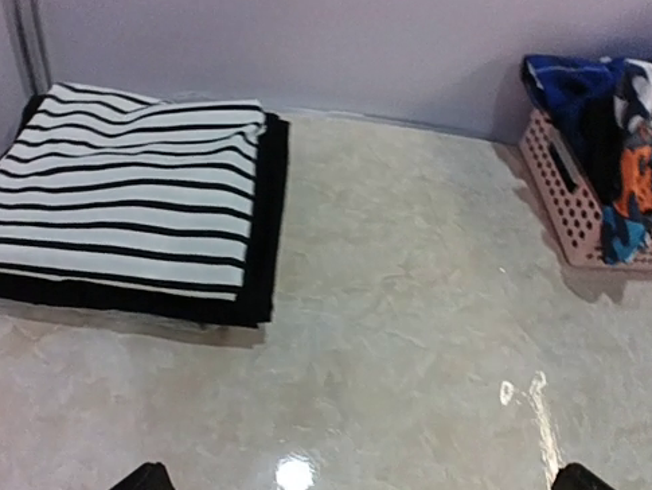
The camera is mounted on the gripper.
As far as I can tell, pixel column 350, row 292 is 38.0 cm from the camera.
As far as I can tell, pixel column 570, row 124 is 40.3 cm from the camera.
As far as I can tell, pixel column 238, row 162 is 33.6 cm from the camera.
As far as I can tell, pixel column 234, row 300 is 30.3 cm from the camera.
As far as I can tell, pixel column 612, row 373 is 36.9 cm from the camera.
As far as I can tell, pixel column 41, row 15 is 40.5 cm from the camera.
The depth of pixel column 648, row 31 is 42.2 cm.
A string stretched from pixel column 350, row 292 to pixel column 234, row 300 would measure 11.3 cm.
